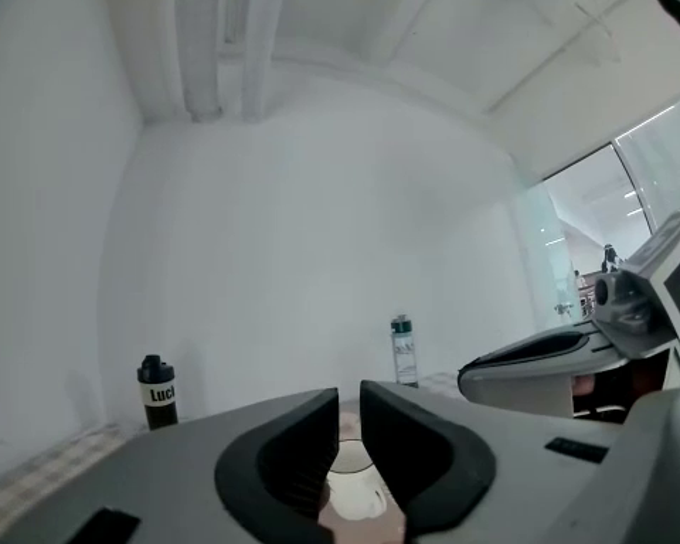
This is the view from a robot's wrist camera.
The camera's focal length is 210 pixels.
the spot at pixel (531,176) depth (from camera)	159.4 cm.
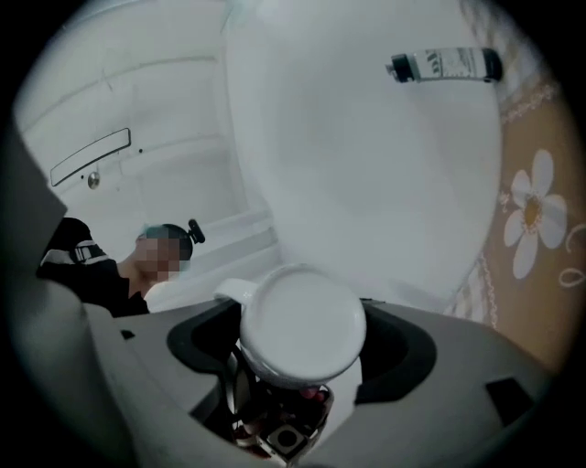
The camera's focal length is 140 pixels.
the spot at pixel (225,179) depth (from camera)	158.5 cm.
